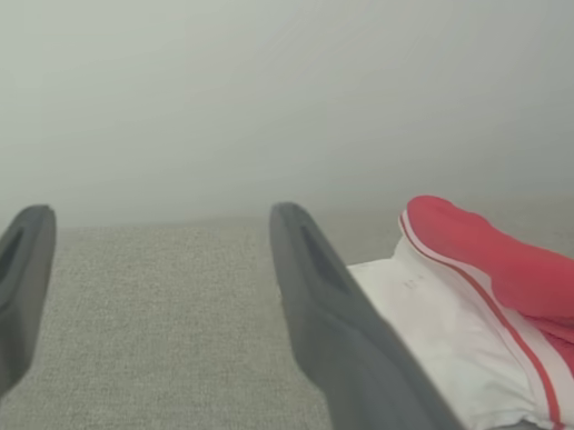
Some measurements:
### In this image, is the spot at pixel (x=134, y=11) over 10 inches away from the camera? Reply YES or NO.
YES.

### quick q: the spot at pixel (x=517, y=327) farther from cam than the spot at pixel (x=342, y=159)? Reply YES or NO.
NO.

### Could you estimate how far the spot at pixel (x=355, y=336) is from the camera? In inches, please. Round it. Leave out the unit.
3

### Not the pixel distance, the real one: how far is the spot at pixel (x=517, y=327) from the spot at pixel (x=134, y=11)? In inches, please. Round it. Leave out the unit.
17

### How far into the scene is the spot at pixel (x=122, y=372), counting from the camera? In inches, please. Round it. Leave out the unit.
11

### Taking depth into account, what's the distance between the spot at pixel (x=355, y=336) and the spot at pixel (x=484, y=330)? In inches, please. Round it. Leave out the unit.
10

